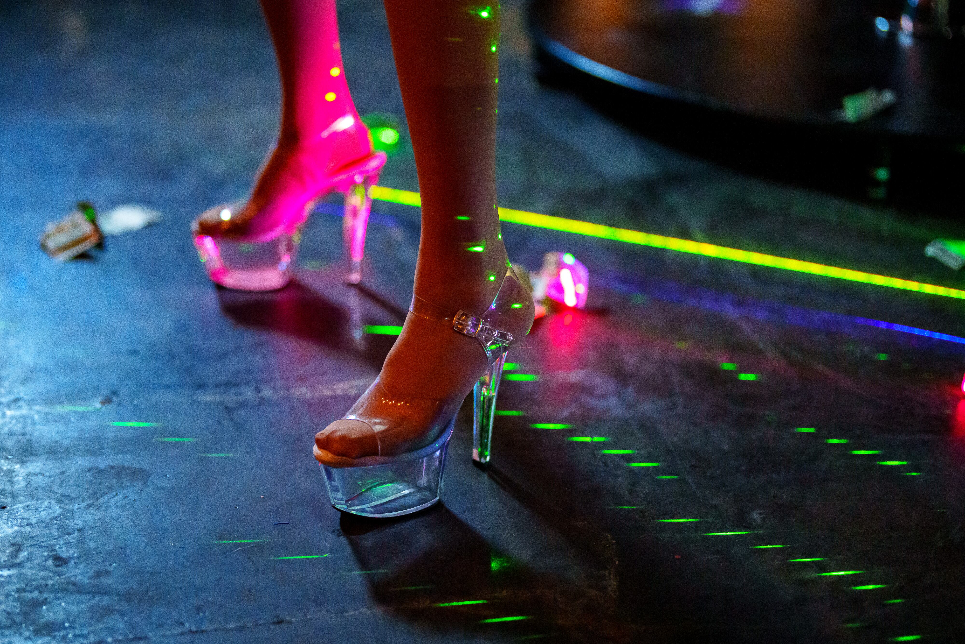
Input: Give me the depth of the pink-lit high heel at (286, 213). A rough figure will do.
Output: 5ft
Input: How far is the clear plastic sandal at (424, 419) from where the picture was taken? A rough figure will do.
Output: 4ft
Input: depth from camera for the spot at pixel (733, 112)
A rough figure will do.
Output: 6ft
Input: the depth at the spot at pixel (138, 381)? A rough figure will do.
Output: 4ft
Input: the camera and the spot at pixel (691, 177) more than 10ft apart? (Y/N)
Output: N
Input: So how far away from us is the spot at pixel (72, 485) in this picture? A rough figure will do.
Output: 4ft
Input: Kindly provide the distance between the pink-lit high heel at (286, 213) and the spot at pixel (691, 177). A rough figure will do.
Output: 2ft
